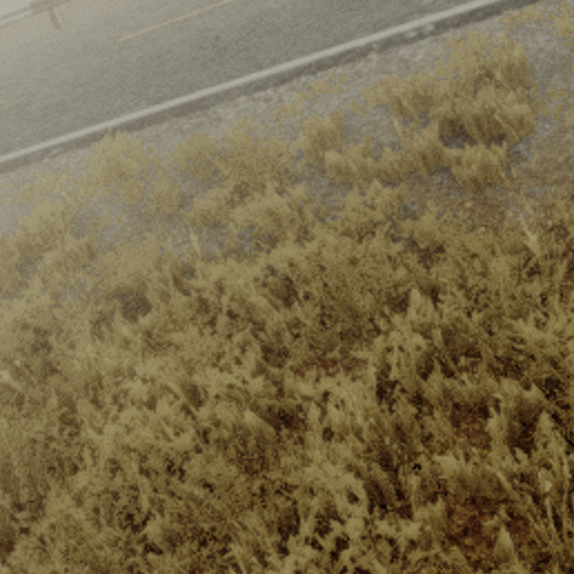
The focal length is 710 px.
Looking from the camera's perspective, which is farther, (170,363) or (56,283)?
(56,283)

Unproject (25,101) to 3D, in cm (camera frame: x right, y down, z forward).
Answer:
(-428, -302, 1086)

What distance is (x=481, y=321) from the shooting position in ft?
15.1

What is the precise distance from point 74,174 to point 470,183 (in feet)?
16.1

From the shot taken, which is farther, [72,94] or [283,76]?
[72,94]

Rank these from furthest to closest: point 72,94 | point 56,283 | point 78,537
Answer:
point 72,94 → point 56,283 → point 78,537

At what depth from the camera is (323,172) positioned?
21.5ft

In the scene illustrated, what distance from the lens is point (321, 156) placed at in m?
6.78

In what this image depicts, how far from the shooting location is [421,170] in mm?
5927

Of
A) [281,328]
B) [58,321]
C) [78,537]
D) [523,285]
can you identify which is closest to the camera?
[78,537]

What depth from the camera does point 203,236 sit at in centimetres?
635

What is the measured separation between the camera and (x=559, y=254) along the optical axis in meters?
4.88

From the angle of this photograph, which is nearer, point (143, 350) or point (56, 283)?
point (143, 350)

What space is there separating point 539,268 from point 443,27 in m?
4.08

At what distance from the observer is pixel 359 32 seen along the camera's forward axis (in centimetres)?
854

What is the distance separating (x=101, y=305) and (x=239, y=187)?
5.45 ft

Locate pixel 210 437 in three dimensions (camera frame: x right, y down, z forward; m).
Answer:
(-0.47, 0.83, 4.34)

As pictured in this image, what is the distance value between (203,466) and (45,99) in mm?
8167

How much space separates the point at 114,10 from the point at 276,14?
634 centimetres

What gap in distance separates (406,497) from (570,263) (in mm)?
1981

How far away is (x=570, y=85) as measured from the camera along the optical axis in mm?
6367

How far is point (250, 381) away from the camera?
445cm

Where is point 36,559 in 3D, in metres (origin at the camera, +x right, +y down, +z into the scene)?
(-1.40, 1.46, 4.11)
